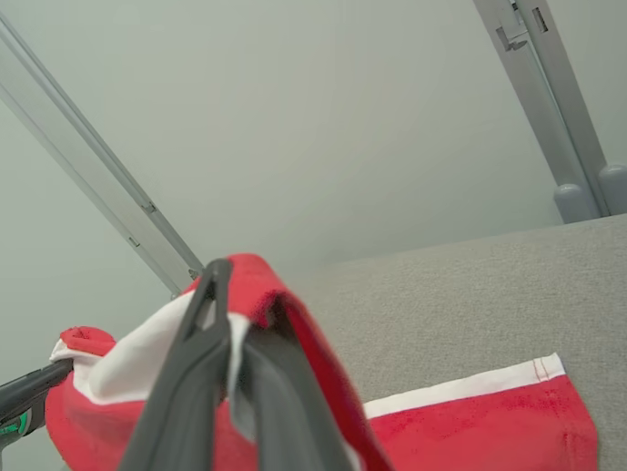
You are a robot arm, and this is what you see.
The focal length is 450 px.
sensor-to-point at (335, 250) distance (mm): 1046
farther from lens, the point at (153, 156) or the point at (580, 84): point at (153, 156)
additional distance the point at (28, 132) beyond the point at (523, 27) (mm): 411
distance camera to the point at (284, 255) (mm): 1131
